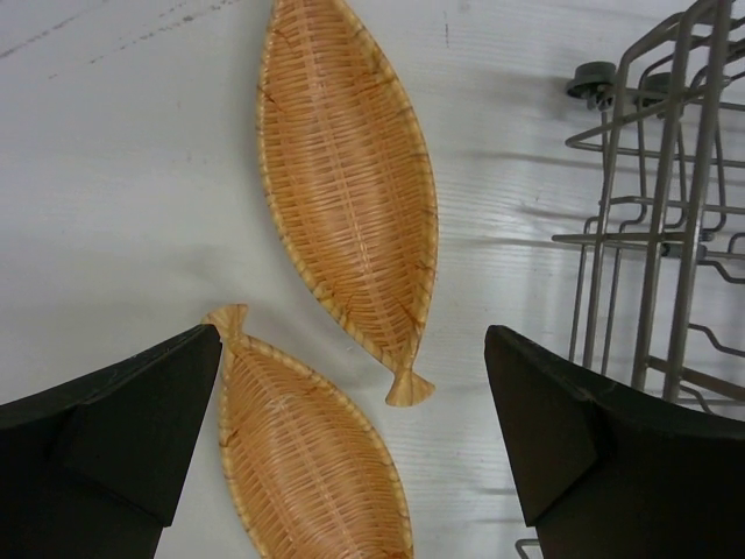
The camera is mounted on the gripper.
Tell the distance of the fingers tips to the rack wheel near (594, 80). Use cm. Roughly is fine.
26 cm
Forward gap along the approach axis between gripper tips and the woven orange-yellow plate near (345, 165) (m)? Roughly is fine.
0.18 m
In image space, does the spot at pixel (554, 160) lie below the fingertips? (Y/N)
N
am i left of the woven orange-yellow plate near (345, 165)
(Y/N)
N
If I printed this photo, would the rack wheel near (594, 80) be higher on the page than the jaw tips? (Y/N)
Y
